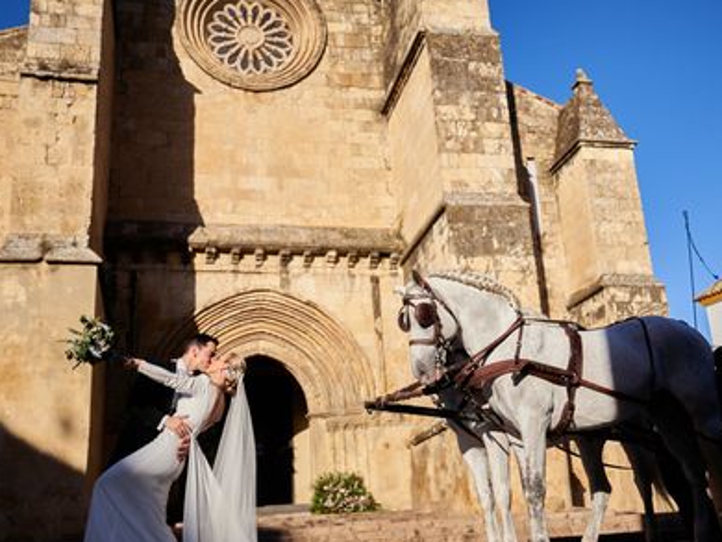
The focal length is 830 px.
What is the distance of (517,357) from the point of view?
5.74 meters

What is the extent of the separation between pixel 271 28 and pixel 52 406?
25.6 ft

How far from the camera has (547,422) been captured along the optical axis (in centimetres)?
570

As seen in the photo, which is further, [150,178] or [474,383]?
[150,178]

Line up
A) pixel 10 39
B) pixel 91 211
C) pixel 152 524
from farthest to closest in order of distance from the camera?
pixel 10 39 > pixel 91 211 > pixel 152 524

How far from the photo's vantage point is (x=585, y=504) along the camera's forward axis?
1161 centimetres

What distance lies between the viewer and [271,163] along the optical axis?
13575 millimetres

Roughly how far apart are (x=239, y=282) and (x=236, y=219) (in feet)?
3.54

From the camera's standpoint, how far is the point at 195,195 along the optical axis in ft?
42.9

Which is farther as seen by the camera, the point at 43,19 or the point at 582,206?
the point at 582,206

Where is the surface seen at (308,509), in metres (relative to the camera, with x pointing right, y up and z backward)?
(-0.76, -3.47, -12.29)

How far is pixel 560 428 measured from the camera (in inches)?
225

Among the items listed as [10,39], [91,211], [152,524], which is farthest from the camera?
[10,39]

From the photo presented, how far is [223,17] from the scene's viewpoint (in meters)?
14.2

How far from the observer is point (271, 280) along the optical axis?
42.1 feet

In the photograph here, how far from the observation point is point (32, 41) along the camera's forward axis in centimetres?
1090

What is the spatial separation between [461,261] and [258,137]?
476 centimetres

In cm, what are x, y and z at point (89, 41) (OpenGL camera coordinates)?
(-363, 308, -1113)

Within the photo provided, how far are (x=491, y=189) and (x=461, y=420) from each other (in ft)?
17.9

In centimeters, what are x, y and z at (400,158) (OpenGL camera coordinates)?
(66, 185, -1346)

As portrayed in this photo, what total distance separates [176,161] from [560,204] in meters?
6.33

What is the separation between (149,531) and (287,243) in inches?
303

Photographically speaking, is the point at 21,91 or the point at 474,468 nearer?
the point at 474,468
